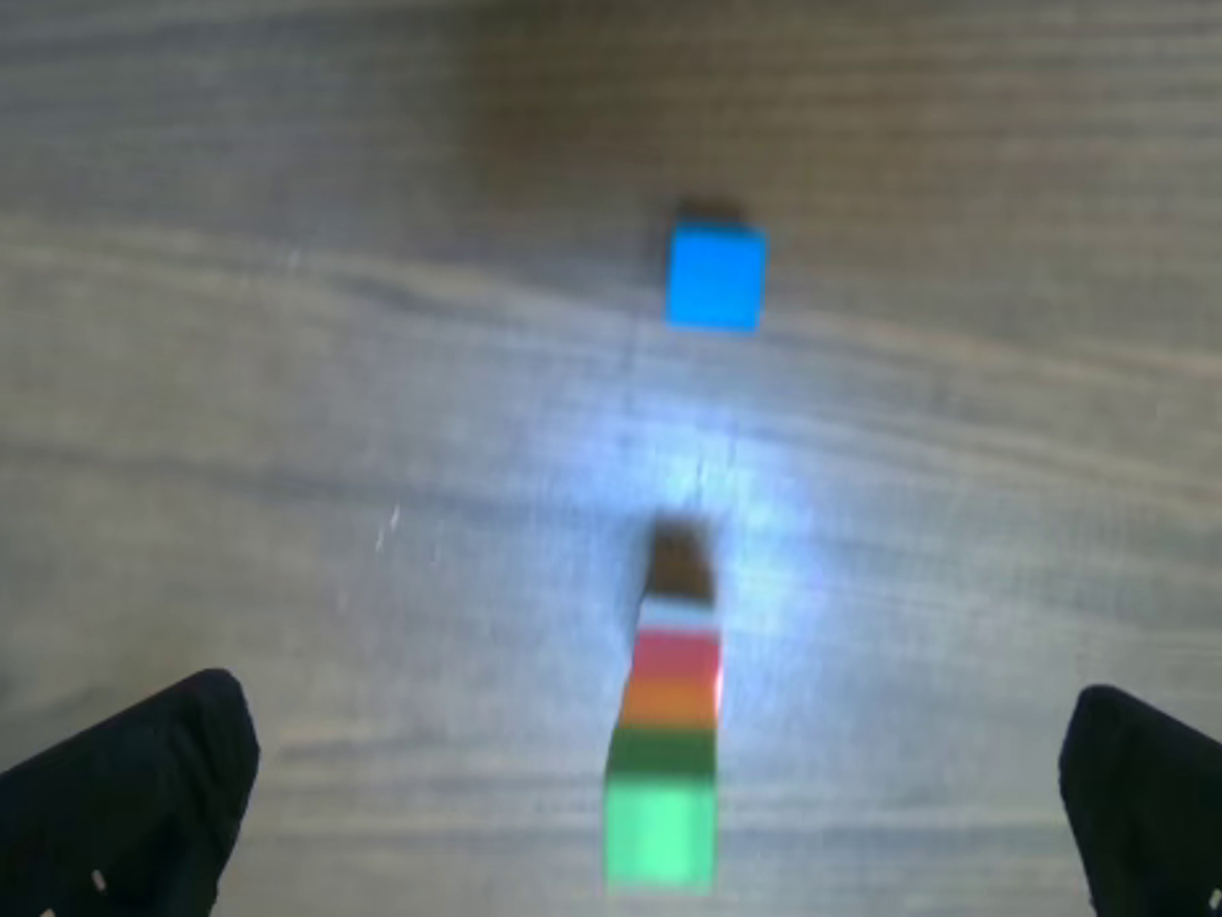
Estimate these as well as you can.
Verify: width of the blue cube at (711,275) > 6.4 cm? True or false?
=> False
